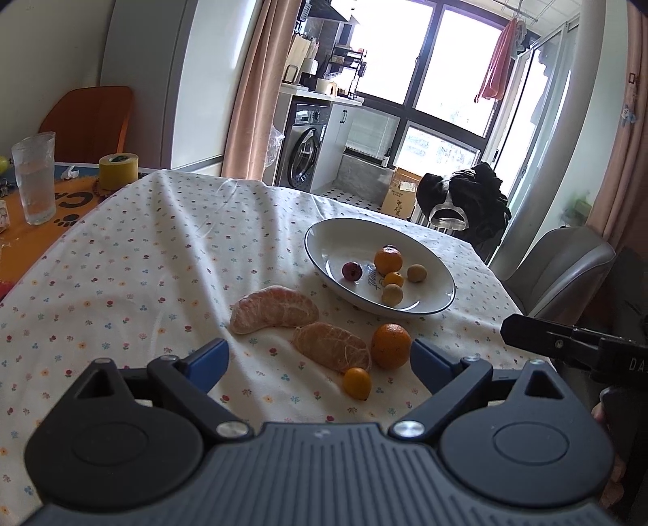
From the camera's viewpoint, the farther of the point at (218, 136) and the table located at (134, 259) is the point at (218, 136).
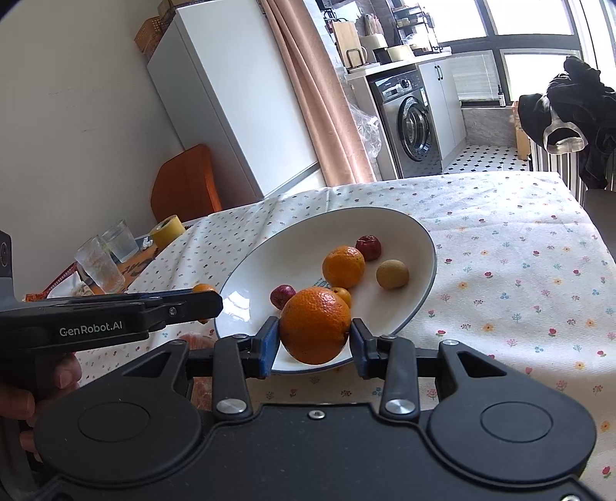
From the camera's viewpoint, the farther of the tan longan located at (392, 273) and the white plate located at (396, 227) is the white plate.
